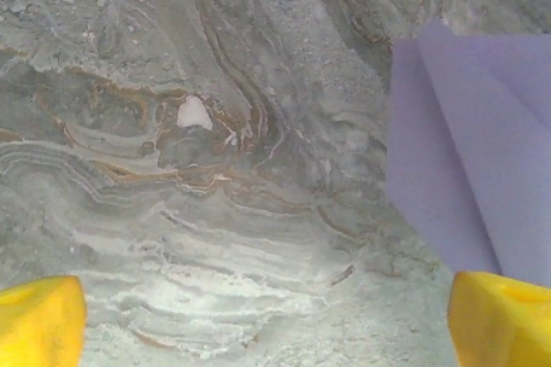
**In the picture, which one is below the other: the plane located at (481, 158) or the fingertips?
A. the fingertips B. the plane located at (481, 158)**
A

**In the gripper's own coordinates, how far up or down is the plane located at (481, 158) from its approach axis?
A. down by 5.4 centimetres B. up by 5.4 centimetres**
A

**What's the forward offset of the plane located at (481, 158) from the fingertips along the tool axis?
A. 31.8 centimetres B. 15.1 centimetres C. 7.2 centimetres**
B

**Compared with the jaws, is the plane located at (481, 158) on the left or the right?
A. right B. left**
A

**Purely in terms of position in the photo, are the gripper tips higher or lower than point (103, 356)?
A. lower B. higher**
B

